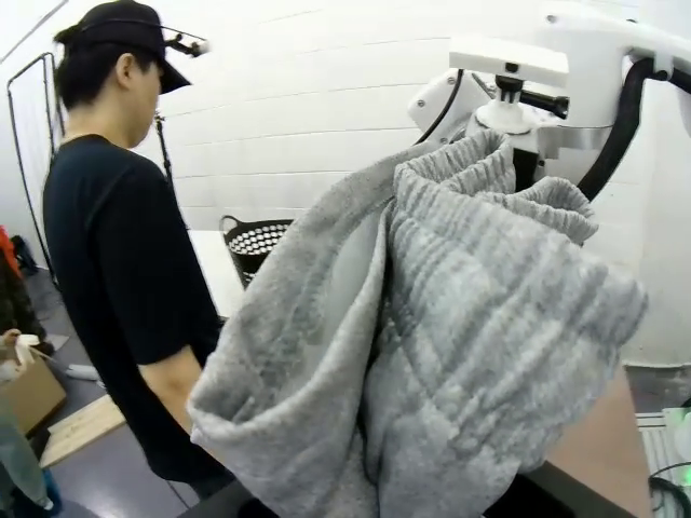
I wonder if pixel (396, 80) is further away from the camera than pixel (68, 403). No
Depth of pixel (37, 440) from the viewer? 5.1ft
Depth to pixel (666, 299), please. 4.8ft
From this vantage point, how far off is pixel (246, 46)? 5.4ft
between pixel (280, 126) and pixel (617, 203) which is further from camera Pixel (280, 126)
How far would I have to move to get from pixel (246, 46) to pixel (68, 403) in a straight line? 7.3ft
